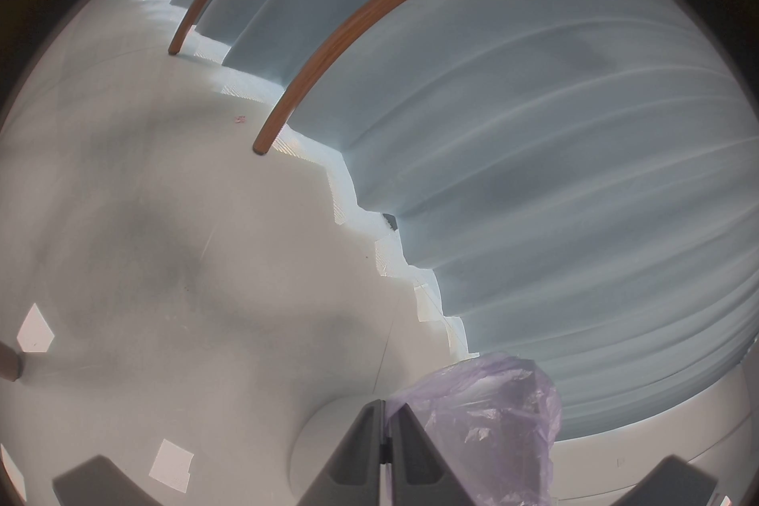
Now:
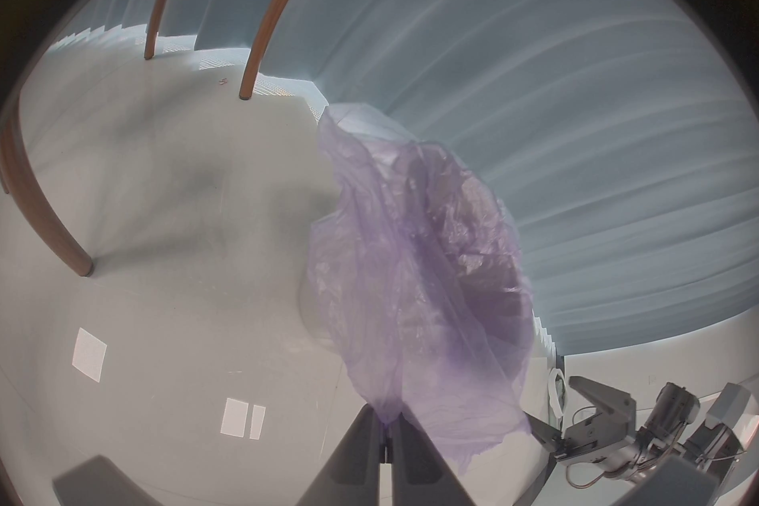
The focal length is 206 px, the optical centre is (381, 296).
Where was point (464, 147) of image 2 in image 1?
[482, 265]
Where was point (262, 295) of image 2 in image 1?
[244, 466]
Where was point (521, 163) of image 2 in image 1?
[539, 294]
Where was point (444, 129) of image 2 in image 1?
[470, 246]
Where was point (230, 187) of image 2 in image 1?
[209, 294]
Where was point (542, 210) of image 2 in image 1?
[542, 332]
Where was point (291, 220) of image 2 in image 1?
[287, 355]
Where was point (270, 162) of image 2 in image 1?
[270, 259]
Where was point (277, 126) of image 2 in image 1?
[289, 204]
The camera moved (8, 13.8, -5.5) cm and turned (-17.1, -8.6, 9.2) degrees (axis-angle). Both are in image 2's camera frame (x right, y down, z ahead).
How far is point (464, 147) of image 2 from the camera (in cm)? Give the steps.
Same point in image 1: (482, 265)
Lens distortion: too large to triangulate
Depth by eye ≈ 46.0 cm
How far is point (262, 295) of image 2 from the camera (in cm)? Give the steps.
Same point in image 1: (244, 466)
Lens distortion: too large to triangulate
Depth by eye ≈ 26.6 cm
